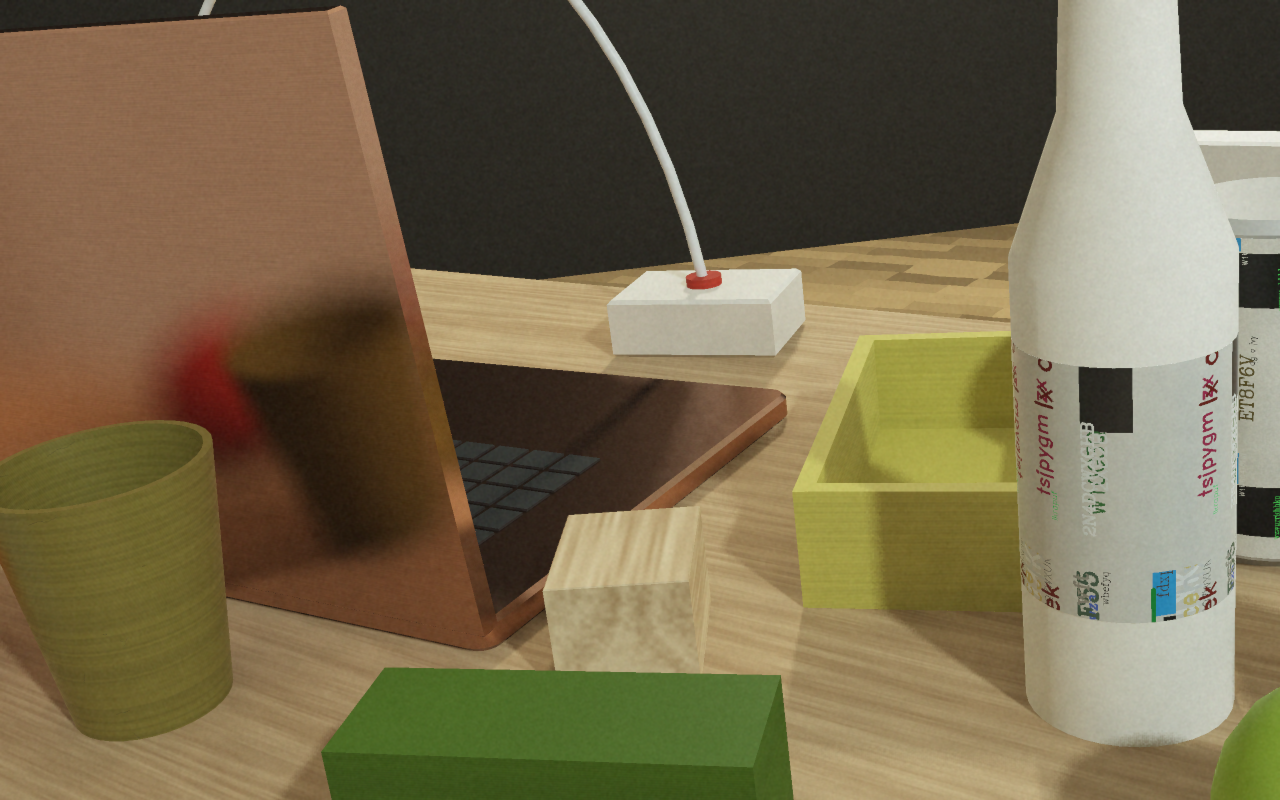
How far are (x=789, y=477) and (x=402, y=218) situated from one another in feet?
9.695

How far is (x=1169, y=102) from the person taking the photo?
1.292ft

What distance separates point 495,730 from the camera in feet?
1.278

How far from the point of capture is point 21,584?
1.610 ft

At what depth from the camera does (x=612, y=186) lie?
3483mm

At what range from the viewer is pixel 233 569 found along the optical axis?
593 millimetres

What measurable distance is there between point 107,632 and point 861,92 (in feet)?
10.122

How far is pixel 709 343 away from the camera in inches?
31.73

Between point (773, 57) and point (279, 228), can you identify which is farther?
point (773, 57)

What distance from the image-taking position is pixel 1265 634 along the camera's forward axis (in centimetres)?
48.8

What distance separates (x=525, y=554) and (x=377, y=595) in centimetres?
6.0

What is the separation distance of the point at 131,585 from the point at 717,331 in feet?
1.261

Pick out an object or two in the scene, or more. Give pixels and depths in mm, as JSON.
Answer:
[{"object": "laptop", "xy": [299, 330], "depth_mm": 511}, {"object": "block", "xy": [630, 592], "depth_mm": 492}]

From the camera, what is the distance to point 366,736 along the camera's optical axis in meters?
0.394

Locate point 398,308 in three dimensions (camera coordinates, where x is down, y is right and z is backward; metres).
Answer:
(-0.029, -0.075, -0.483)

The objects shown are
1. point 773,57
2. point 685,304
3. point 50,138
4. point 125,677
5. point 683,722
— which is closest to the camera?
point 683,722

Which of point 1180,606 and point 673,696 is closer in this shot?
point 673,696

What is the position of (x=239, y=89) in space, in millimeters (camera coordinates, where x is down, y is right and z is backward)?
(-96, -124, -476)
